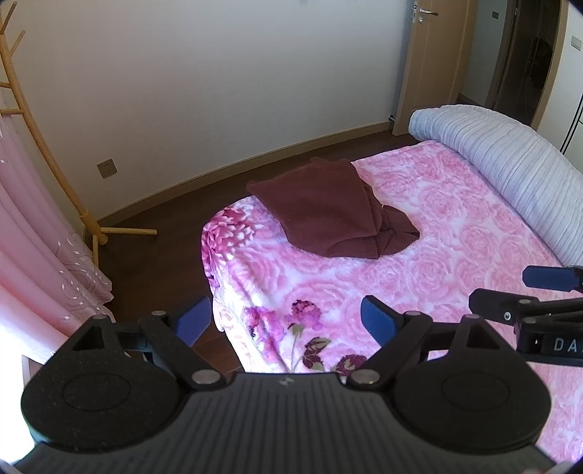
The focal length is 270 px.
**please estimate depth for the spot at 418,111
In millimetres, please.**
Approx. 831 millimetres.

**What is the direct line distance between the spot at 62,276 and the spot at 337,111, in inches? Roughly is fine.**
Approx. 59 inches.

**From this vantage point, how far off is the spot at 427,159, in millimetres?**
Approx. 706 millimetres.

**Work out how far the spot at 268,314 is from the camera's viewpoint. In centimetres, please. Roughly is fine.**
Approx. 41 centimetres.

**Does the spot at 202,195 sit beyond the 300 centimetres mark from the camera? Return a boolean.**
False

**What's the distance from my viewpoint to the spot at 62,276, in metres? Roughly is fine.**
Approx. 0.55 metres.

